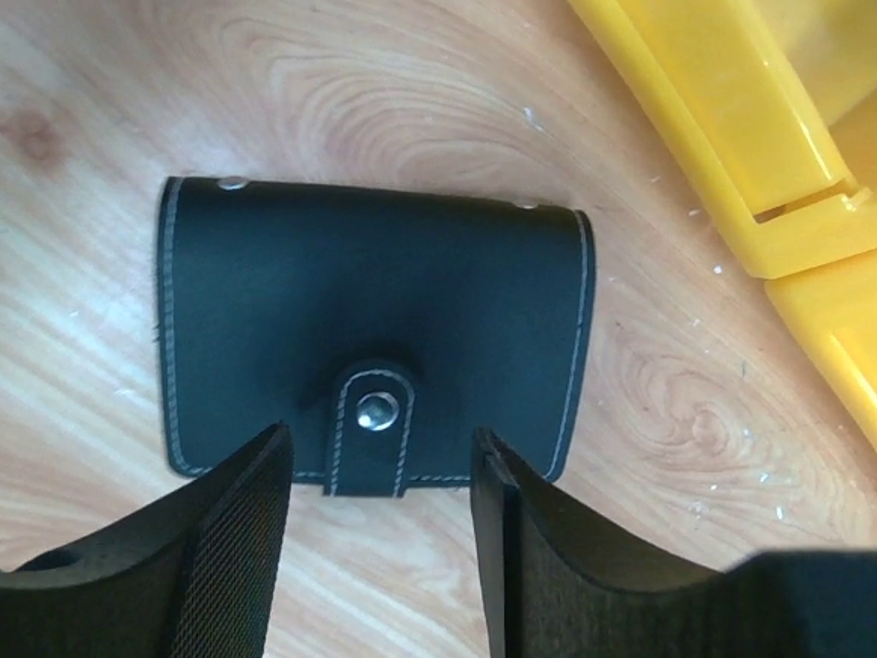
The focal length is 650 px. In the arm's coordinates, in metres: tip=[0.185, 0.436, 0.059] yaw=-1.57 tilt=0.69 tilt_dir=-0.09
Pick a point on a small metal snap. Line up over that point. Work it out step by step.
Small metal snap: at (375, 408)
Spot straight below the gripper: (380, 431)
Offset right in the image ≈ -0.001 m
Offset up in the image ≈ 0.006 m
Image right, in the arm's axes = (cos(yaw), sin(yaw)) = (cos(-1.57), sin(-1.57)) = (0.001, -1.000)
Image up, in the arm's axes = (-sin(yaw), cos(yaw)) = (1.000, 0.001)
Move = offset right · image right + offset up · image up = -0.001 · (0.001, -1.000) + 0.006 · (1.000, 0.001) = (0.006, 0.001) m
New position = tip + move = (0.185, 0.436) + (0.006, 0.001) = (0.191, 0.437) m
Distance to move = √(0.006² + 0.001²) = 0.006 m
Lined up before moving (within 0.02 m)? 0.006 < 0.02, so yes
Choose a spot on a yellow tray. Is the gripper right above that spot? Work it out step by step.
Yellow tray: at (852, 113)
Spot straight below the gripper: (380, 431)
Offset right in the image ≈ 0.127 m
Offset up in the image ≈ 0.079 m
Image right, in the arm's axes = (cos(yaw), sin(yaw)) = (cos(-1.57), sin(-1.57)) = (0.001, -1.000)
Image up, in the arm's axes = (-sin(yaw), cos(yaw)) = (1.000, 0.001)
Move = offset right · image right + offset up · image up = 0.127 · (0.001, -1.000) + 0.079 · (1.000, 0.001) = (0.079, -0.127) m
New position = tip + move = (0.185, 0.436) + (0.079, -0.127) = (0.264, 0.309) m
Distance to move = √(0.079² + (-0.127)²) = 0.150 m
Lined up (within 0.02 m)? 0.150 ≥ 0.02, so no
